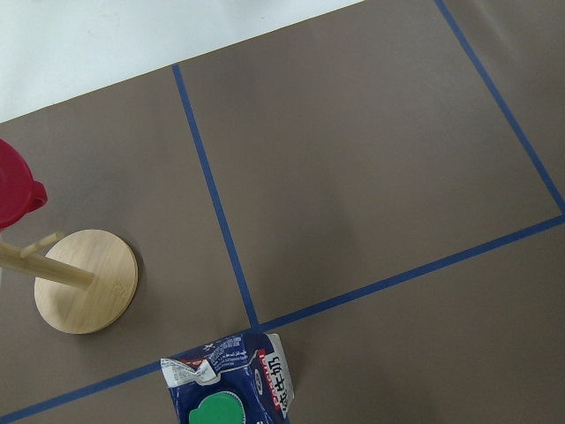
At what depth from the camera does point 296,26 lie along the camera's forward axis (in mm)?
607

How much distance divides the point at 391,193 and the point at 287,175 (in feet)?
0.44

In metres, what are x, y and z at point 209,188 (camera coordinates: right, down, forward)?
(-0.096, -0.034, 0.539)

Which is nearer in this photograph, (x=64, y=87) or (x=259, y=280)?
(x=259, y=280)

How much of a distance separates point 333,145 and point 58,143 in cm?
38.3

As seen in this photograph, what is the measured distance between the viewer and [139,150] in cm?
56.4

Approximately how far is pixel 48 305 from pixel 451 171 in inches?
20.63

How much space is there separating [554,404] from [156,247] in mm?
486

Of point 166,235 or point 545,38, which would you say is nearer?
point 166,235

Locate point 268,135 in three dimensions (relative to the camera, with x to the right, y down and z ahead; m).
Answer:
(-0.019, -0.107, 0.556)

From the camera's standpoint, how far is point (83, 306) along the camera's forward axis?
49.1 cm

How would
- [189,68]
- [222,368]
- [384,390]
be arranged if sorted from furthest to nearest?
1. [189,68]
2. [384,390]
3. [222,368]

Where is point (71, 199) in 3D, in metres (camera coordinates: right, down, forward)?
(-0.282, -0.020, 0.549)

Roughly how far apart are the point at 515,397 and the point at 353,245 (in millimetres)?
238

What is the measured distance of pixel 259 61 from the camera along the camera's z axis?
593mm

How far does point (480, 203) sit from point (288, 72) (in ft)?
1.02

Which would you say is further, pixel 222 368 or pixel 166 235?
pixel 166 235

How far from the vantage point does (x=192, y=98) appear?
0.58 m

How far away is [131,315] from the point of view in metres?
0.50

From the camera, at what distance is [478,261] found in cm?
48.7

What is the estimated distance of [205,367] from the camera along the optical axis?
28.2 cm

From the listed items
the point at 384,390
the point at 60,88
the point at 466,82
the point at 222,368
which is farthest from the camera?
the point at 60,88

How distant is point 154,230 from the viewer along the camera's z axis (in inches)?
20.74
